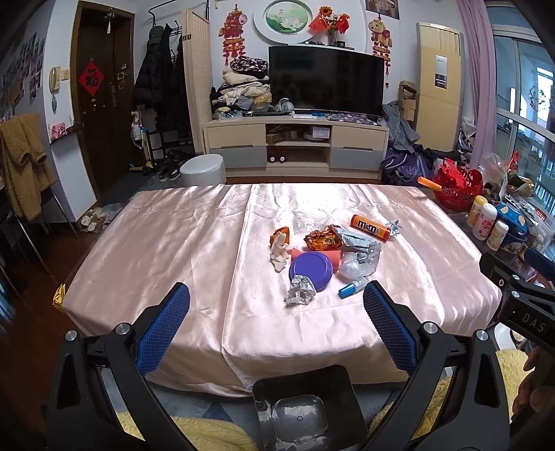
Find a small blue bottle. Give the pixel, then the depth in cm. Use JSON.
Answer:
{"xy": [353, 287], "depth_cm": 33.2}

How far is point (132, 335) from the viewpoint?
2.39 inches

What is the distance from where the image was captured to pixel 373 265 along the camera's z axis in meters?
0.35

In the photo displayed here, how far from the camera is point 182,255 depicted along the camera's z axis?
0.42 m

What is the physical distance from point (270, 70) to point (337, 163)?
102.8cm

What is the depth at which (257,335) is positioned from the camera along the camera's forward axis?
27.9cm

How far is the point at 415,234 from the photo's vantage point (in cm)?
46.2

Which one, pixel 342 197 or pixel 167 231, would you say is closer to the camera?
pixel 167 231

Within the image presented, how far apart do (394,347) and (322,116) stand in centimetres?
181.6

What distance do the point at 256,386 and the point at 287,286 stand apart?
221 millimetres

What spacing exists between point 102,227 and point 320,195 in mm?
1430

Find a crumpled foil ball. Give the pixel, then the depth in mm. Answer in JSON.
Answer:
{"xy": [299, 295], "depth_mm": 315}

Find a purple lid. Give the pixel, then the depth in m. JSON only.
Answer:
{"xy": [311, 268], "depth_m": 0.356}

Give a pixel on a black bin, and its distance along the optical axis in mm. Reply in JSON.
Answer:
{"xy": [308, 406], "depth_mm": 433}

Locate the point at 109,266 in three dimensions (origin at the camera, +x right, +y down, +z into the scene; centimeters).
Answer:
(-39.3, 10.1, 37.5)

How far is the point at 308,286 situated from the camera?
31.6 cm

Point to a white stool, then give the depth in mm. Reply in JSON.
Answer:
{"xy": [203, 170], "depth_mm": 1286}

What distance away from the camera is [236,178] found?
1706 mm

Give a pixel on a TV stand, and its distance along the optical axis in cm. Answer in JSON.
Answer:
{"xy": [295, 146], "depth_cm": 172.6}

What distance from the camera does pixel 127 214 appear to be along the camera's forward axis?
558 millimetres

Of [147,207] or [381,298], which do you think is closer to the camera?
[381,298]

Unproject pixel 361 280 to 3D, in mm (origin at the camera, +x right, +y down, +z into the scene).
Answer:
(142, 98, 339)

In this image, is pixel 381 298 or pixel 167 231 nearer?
pixel 381 298
